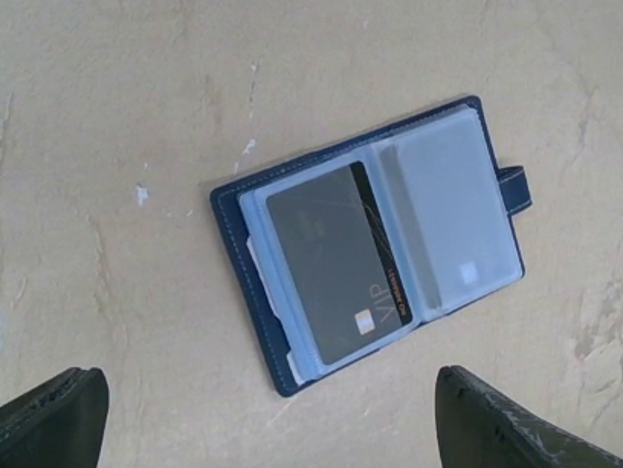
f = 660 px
(1) Which of the dark card at (333, 266) or the pale grey card at (448, 211) would come nearer the other if slid rightward in the camera's view? Return JSON.
Solution: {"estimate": "the dark card"}
(2) If the wrist rolled 180 degrees so the camera is upside down, would the pale grey card at (448, 211) show up to the left or right of the dark card at (333, 266)? Return JSON.
Solution: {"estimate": "left"}
